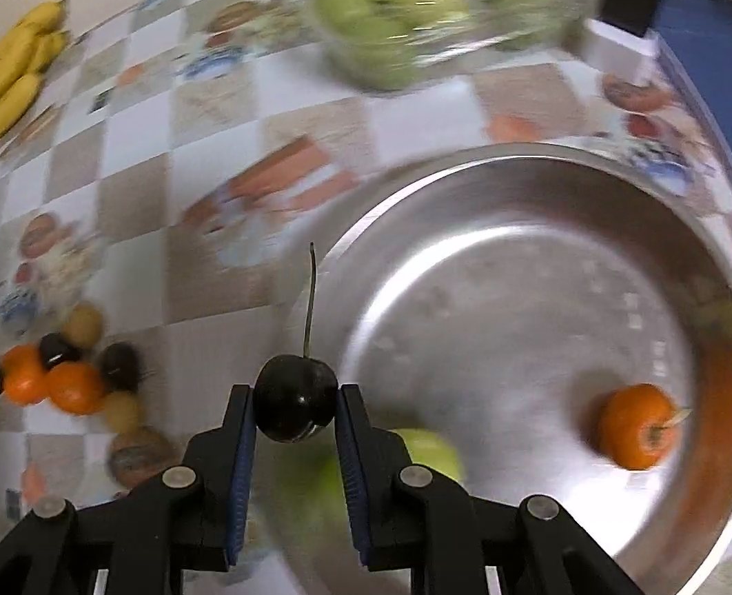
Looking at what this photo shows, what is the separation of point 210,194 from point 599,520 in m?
0.27

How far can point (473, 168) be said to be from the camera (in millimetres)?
176

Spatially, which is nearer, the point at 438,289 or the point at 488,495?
the point at 488,495

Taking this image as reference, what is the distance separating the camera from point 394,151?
221 mm

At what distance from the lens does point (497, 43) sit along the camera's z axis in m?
0.21

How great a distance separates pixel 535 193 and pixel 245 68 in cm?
21.1

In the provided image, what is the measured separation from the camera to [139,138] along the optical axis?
0.26 m

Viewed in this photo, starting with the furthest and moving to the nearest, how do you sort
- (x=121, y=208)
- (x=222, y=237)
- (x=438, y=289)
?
1. (x=121, y=208)
2. (x=222, y=237)
3. (x=438, y=289)

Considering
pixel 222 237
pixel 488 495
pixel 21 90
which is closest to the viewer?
pixel 488 495

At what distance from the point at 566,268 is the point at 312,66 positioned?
0.651 feet

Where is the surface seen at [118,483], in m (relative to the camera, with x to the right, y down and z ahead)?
(-0.135, 0.108, 0.191)

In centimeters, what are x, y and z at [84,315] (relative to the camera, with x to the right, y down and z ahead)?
(-16.2, 1.1, 20.6)

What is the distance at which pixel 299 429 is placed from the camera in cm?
11.3

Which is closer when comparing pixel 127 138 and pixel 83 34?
pixel 127 138

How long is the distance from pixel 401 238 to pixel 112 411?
16.8 cm

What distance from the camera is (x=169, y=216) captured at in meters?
0.23

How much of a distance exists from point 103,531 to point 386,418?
0.14 m

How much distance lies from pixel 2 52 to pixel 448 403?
0.52 meters

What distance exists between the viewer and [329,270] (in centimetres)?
17.5

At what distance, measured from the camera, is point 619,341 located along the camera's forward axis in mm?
175

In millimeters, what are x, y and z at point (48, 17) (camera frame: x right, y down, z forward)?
(-326, -310, 284)

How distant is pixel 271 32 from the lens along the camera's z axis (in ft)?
0.87
